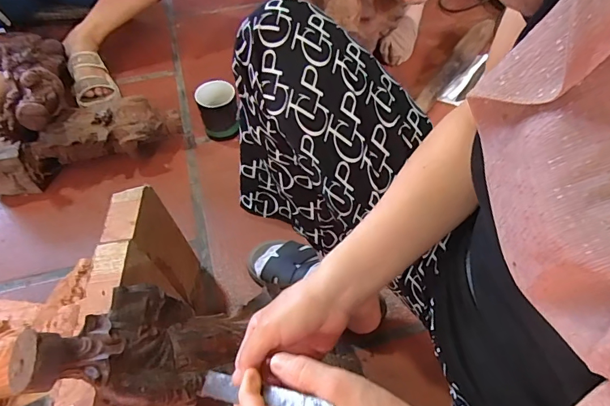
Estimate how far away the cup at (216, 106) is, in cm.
86.6
